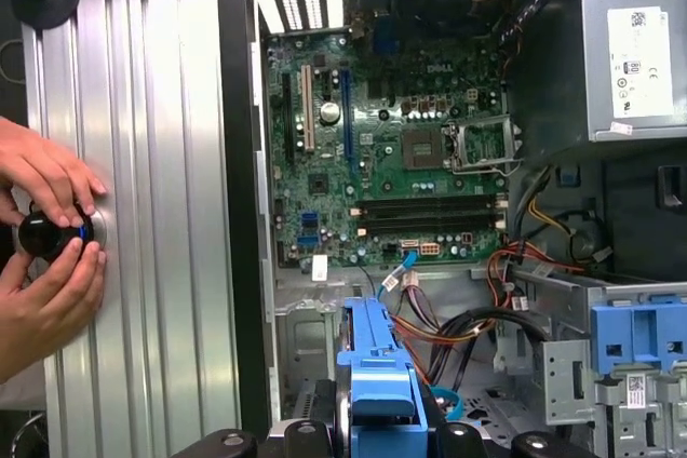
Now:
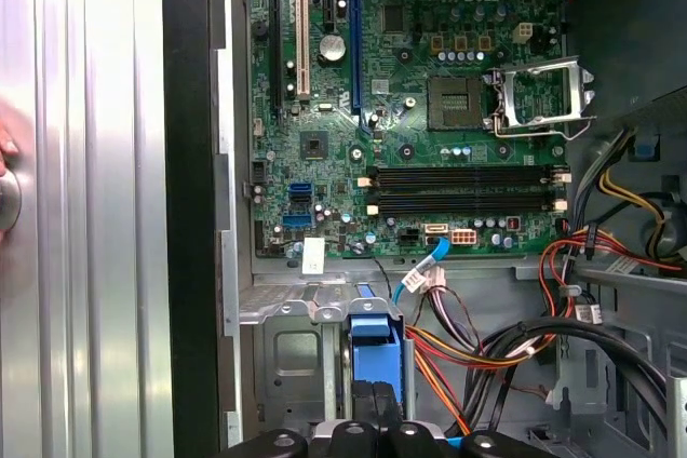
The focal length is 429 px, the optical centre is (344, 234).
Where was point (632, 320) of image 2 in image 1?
[544, 307]
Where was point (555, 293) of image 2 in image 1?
[499, 288]
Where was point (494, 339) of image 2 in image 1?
[450, 323]
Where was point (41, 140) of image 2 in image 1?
[118, 186]
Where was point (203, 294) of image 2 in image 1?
[253, 298]
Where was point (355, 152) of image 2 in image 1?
[349, 189]
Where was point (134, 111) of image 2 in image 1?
[185, 162]
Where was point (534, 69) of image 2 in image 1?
[479, 124]
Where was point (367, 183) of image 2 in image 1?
[358, 212]
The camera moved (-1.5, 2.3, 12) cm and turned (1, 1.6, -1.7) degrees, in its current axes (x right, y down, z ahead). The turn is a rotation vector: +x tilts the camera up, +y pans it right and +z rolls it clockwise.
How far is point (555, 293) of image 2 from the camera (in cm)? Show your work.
Match in image 1: (499, 288)
Lens distortion: small
Without the rotation = (499, 288) rotated by (-1, -1.6, 1.7) degrees = (484, 299)
Parallax in x = 484 - 555 = -71 px
Pixels from centre = 484 - 344 = 140 px
Depth = (focal length * move right - pixels from centre * move ahead) / parallax = (429 * (-1.5) - 140 * 12) / (-71) = (-643.5 - 1680) / (-71) = -2323.5 / (-71) = 32.7 cm
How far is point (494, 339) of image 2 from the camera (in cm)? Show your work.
Match in image 1: (450, 323)
Lens distortion: small
Without the rotation = (450, 323) rotated by (-1, -1.6, 1.7) degrees = (435, 333)
Parallax in x = 435 - 494 = -59 px
Pixels from centre = 435 - 344 = 91 px
Depth = (focal length * move right - pixels from centre * move ahead) / parallax = (429 * (-1.5) - 91 * 12) / (-59) = (-643.5 - 1092) / (-59) = -1735.5 / (-59) = 29.4 cm
